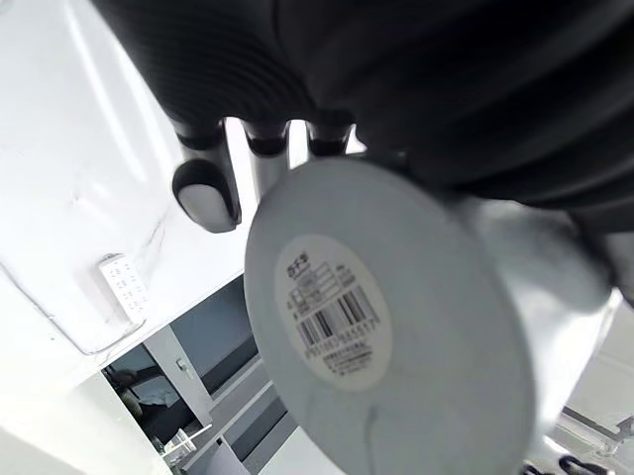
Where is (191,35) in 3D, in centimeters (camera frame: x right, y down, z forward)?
(-2.5, -4.0, 5.8)

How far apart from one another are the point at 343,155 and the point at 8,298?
62.5cm

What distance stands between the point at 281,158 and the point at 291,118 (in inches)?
1.52

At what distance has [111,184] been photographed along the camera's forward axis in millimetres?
564

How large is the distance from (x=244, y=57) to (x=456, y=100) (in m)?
0.042

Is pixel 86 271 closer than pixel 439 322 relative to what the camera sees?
No

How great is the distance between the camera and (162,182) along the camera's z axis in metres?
0.622

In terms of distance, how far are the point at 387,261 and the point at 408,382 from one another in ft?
0.104

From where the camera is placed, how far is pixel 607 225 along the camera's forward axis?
60 millimetres

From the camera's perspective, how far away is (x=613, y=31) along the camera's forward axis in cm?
4.2

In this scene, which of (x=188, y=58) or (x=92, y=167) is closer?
(x=188, y=58)

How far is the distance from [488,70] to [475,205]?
2.4cm

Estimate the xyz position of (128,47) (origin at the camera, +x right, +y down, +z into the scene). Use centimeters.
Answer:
(-4.2, -4.2, 6.5)

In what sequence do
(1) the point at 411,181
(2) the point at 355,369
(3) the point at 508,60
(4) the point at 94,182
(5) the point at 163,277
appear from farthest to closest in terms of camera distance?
(5) the point at 163,277 → (4) the point at 94,182 → (2) the point at 355,369 → (1) the point at 411,181 → (3) the point at 508,60

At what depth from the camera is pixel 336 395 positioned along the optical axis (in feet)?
0.317

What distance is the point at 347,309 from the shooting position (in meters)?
0.086

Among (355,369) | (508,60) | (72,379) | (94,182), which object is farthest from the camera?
(94,182)

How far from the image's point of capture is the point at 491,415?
6.3 cm

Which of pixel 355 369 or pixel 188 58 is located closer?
pixel 188 58

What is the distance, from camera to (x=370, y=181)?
71 millimetres

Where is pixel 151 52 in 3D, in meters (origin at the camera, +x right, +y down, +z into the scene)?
(-0.036, -0.039, 0.062)

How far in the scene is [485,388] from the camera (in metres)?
0.063

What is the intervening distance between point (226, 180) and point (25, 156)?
588mm
